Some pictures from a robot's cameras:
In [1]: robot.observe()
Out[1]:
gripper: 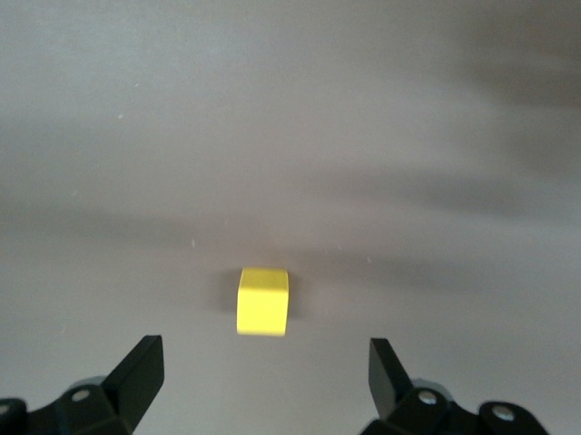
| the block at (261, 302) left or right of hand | left |
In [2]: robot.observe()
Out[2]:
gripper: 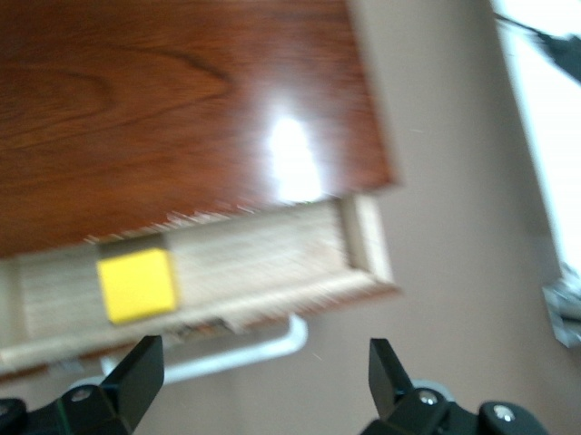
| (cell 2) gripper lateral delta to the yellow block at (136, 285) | left by 0.11 metres |
